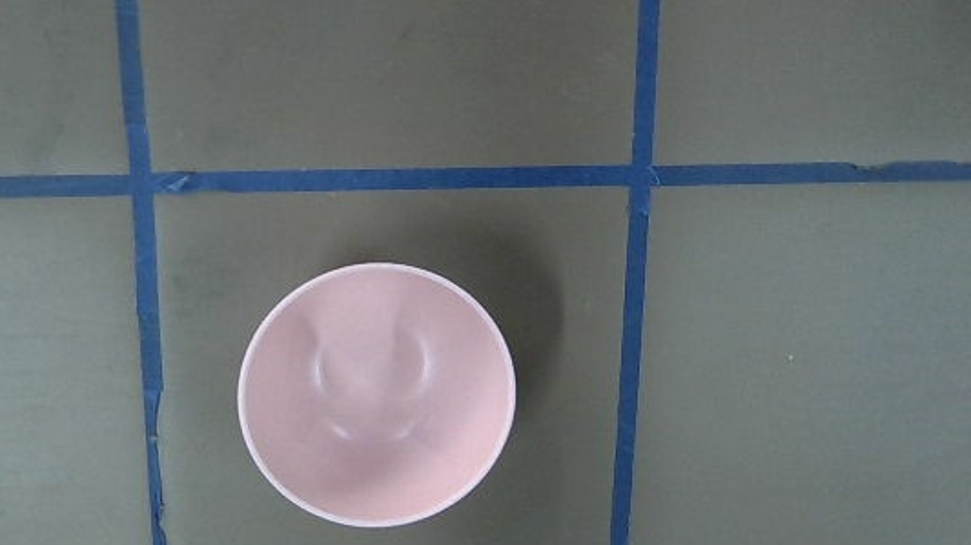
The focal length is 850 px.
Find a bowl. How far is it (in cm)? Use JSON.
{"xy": [378, 389], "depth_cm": 41.6}
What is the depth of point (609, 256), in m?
0.409
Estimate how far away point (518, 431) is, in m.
0.428
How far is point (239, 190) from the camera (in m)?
0.392
